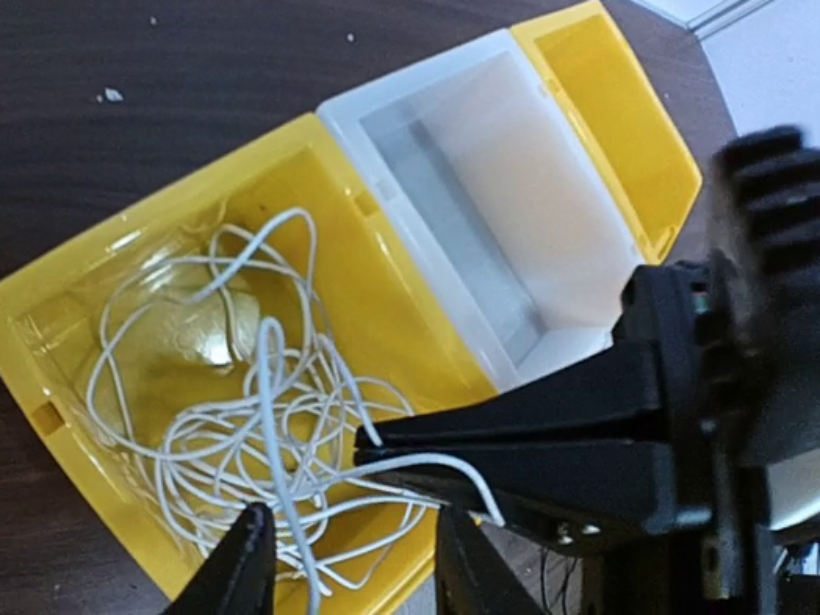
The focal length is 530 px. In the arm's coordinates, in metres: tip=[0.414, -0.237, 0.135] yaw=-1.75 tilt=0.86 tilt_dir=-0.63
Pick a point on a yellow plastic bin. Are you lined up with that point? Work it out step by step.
Yellow plastic bin: at (396, 290)
Where the gripper would land if lowered straight down: (225, 477)
Error right in the picture ≈ 0.039 m
Error up in the picture ≈ 0.065 m
Picture right, in the arm's axes = (cos(yaw), sin(yaw)) = (cos(-1.75), sin(-1.75)) = (-0.178, -0.984)
Picture up, in the arm's axes = (-sin(yaw), cos(yaw)) = (0.984, -0.178)
Move = error right × picture right + error up × picture up = 0.039 × (-0.178, -0.984) + 0.065 × (0.984, -0.178) = (0.057, -0.050) m
New position = tip + move = (0.414, -0.237) + (0.057, -0.050) = (0.471, -0.287) m
Length of the move = √(0.057² + (-0.050)²) = 0.076 m
Lined up (within 0.02 m)? 0.076 ≥ 0.02, so no
